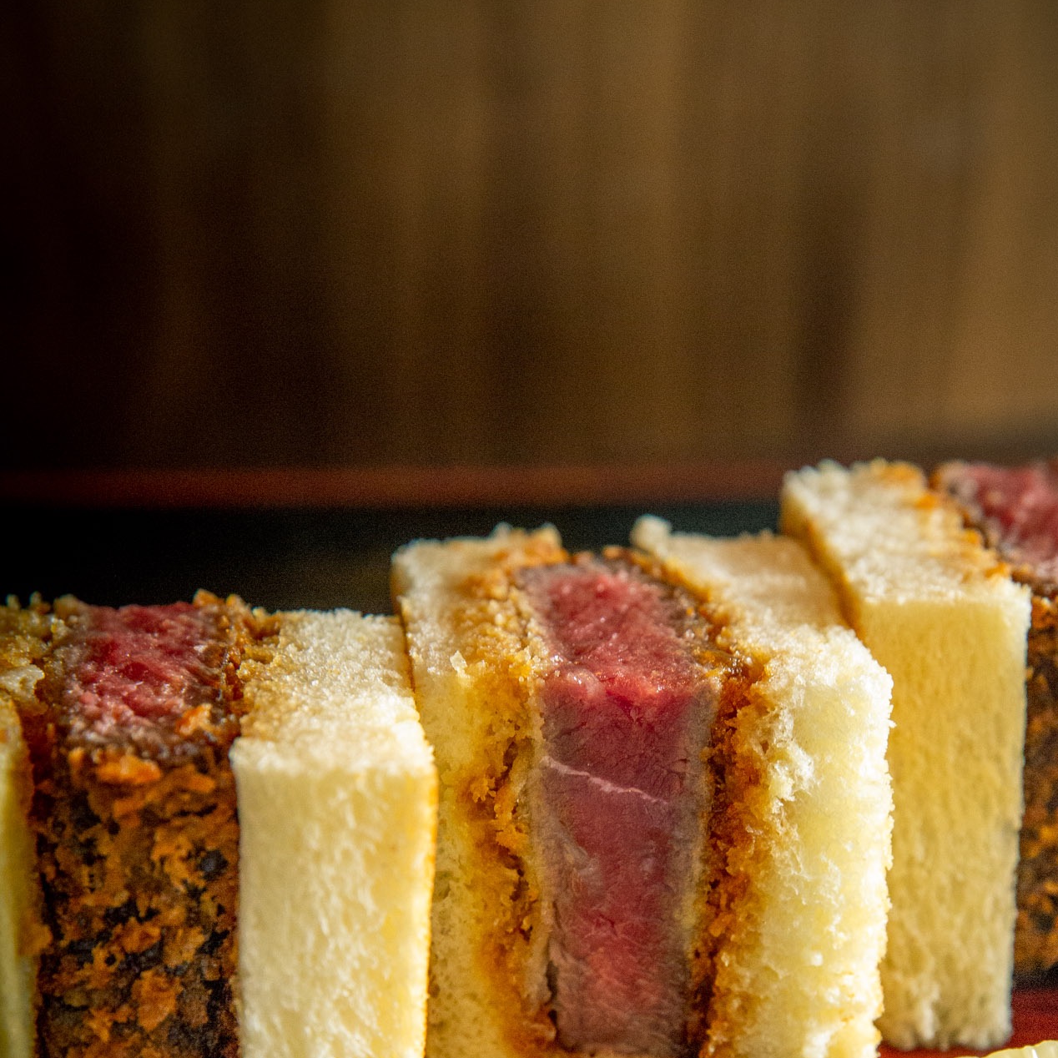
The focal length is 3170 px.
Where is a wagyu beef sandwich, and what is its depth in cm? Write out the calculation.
Pixel: (933, 737)
Edges: (895, 466), (979, 1045)
Span in pixels = √((979 − 895)² + (1045 − 466)²) = 585 px
True span ≈ 5.1 cm
Distance = focal length × true span / span in pixels = 3170 × 5.1 / 585 = 27.6 cm
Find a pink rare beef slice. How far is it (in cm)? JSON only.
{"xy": [622, 809], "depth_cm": 25.8}
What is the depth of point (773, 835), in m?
0.256
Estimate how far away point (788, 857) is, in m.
0.256
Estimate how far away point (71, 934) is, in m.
0.242
